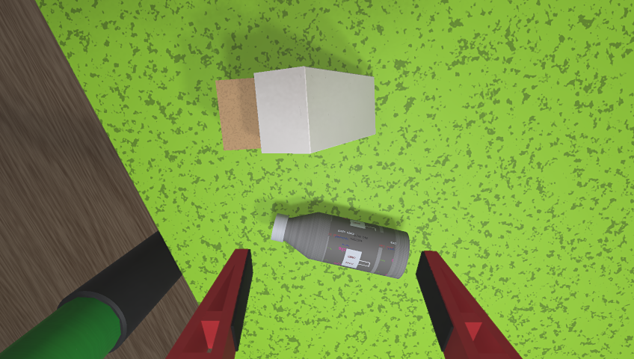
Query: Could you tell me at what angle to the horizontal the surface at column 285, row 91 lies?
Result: approx. 27°
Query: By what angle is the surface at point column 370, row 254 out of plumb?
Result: approx. 83°
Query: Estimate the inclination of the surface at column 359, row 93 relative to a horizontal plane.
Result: approx. 63°
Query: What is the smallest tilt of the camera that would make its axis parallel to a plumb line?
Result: approx. 12°
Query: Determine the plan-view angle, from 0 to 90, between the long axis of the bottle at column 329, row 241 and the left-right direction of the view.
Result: approx. 13°
